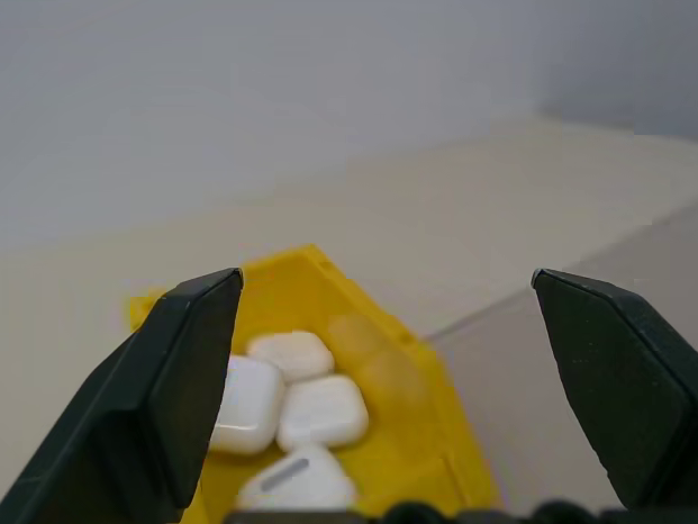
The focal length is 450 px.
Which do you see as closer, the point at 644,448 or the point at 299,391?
the point at 644,448

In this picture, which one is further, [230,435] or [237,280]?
[230,435]

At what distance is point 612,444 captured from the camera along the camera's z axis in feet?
0.247

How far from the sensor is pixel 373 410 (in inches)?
9.05

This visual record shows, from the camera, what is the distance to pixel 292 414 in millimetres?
226

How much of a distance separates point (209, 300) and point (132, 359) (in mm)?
18

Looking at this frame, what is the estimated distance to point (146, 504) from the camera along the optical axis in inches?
2.56

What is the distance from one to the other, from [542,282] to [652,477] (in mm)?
42

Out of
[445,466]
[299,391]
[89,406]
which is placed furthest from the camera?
[299,391]

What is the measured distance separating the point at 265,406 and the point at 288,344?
0.144ft

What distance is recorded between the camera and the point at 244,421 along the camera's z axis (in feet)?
0.721

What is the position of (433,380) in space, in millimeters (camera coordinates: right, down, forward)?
(34, 48, 178)

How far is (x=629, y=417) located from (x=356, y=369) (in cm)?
17.1

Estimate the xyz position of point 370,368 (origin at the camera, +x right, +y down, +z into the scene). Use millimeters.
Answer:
(11, 53, 220)

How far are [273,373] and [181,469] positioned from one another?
179 millimetres

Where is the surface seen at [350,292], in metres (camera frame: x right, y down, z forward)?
(0.001, 0.016, 0.226)

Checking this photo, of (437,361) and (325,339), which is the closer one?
(437,361)

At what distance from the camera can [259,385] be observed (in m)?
0.237

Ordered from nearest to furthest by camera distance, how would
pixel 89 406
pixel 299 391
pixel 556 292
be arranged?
pixel 89 406
pixel 556 292
pixel 299 391

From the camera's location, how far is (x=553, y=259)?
1.253ft

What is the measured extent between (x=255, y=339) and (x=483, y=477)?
14.8 cm

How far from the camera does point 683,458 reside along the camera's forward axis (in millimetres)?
62

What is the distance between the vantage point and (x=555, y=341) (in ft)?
0.310
